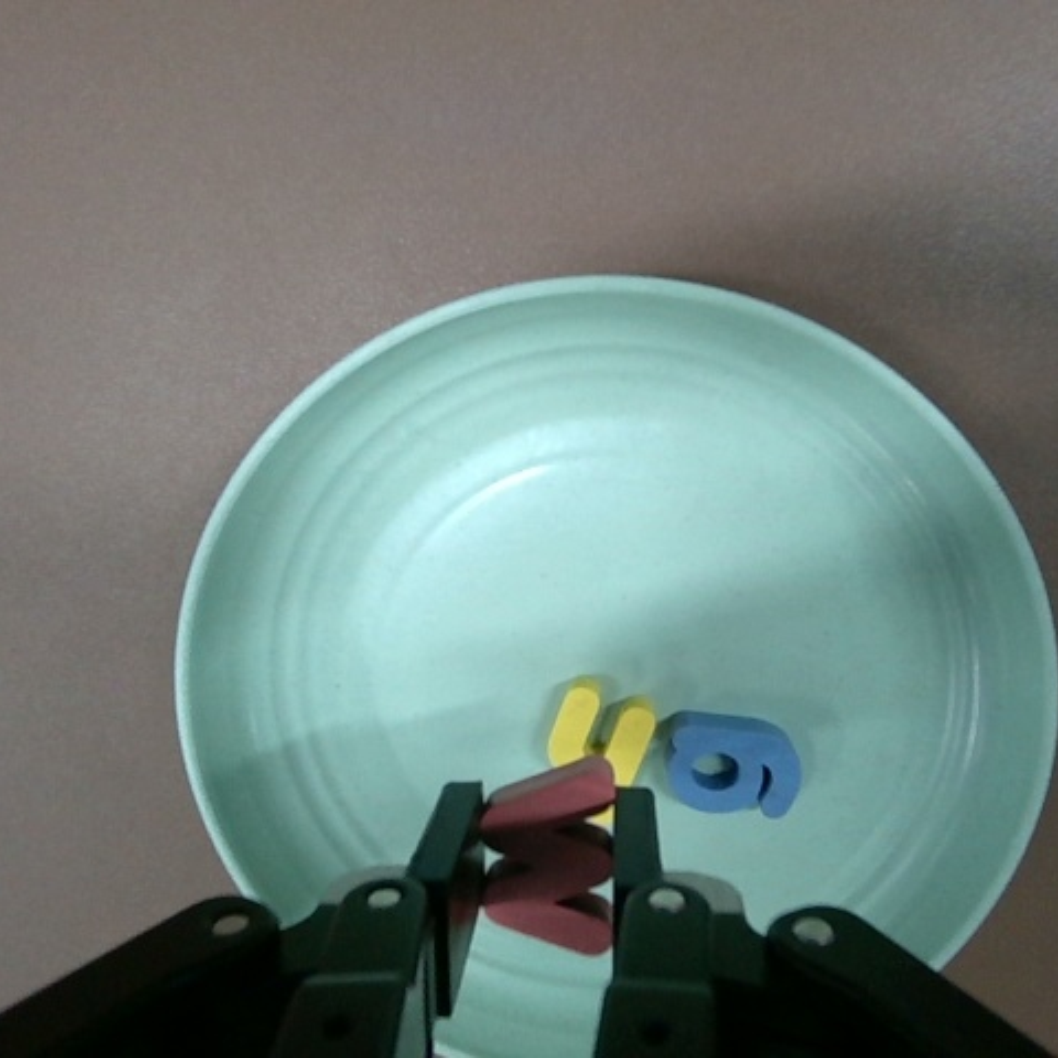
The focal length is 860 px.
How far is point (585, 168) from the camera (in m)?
0.192
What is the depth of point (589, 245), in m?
0.195
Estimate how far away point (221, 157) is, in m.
0.194
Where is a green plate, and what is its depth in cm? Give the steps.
Location: (653, 486)
Edge pixels: (188, 580), (1055, 639)
Apparent span = √((1055 - 188)² + (639 - 580)²) = 869 px
Physical span ≈ 18.9 cm
Distance = focal length · physical span / apparent span = 860 · 18.9 / 869 = 18.7 cm
